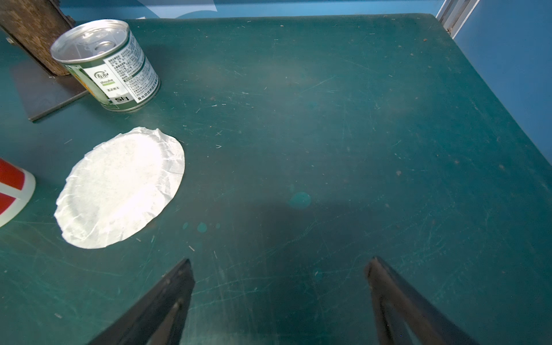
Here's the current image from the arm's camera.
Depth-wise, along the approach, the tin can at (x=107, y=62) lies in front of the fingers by 16cm.
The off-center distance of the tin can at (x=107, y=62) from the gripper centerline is 17cm left.
